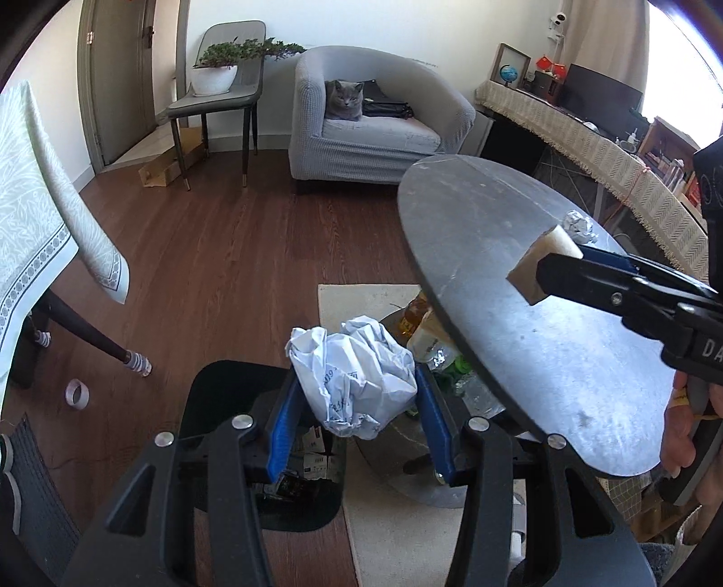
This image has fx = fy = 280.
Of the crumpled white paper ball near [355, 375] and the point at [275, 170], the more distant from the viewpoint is the point at [275, 170].
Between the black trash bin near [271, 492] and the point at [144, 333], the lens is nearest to the black trash bin near [271, 492].
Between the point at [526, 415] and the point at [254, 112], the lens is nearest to the point at [526, 415].
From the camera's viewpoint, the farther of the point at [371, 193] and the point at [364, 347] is the point at [371, 193].
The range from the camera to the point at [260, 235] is 93.8 centimetres.
